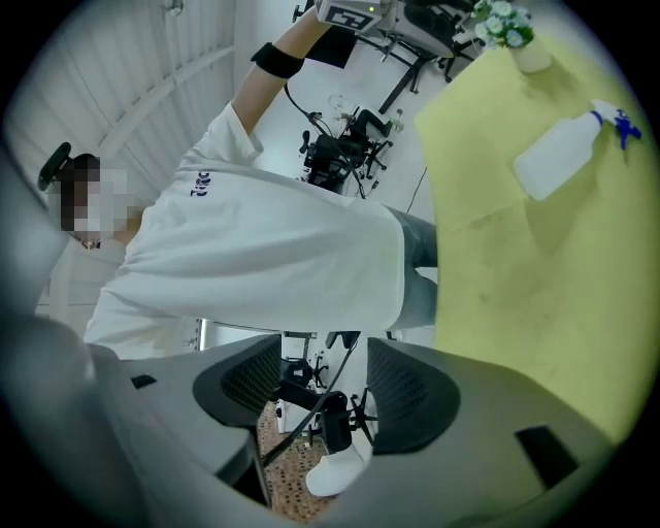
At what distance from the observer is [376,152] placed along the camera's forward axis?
2024mm

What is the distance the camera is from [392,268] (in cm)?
32.6

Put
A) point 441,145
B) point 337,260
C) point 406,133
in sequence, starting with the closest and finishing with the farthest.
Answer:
point 337,260, point 441,145, point 406,133

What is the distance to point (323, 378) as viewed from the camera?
2314mm

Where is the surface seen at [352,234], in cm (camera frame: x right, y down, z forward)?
(5.6, -5.2, 30.4)

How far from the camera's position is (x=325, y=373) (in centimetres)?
231.0

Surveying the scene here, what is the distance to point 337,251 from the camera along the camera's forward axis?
0.974ft

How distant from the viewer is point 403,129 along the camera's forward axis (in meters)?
1.652

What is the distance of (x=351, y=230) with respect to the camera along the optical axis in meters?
0.304

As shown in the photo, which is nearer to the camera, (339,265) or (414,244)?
(339,265)

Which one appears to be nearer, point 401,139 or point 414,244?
point 414,244

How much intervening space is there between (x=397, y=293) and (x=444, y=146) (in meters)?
0.464

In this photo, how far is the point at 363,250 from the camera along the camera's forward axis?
312 millimetres

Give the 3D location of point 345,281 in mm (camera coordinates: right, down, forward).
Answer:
(43, 39, 297)

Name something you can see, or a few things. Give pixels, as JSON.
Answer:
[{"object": "bottle", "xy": [561, 154]}]

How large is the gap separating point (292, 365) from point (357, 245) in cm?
259.2

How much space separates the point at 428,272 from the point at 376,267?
1.054 m

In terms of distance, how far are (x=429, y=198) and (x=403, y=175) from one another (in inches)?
21.83
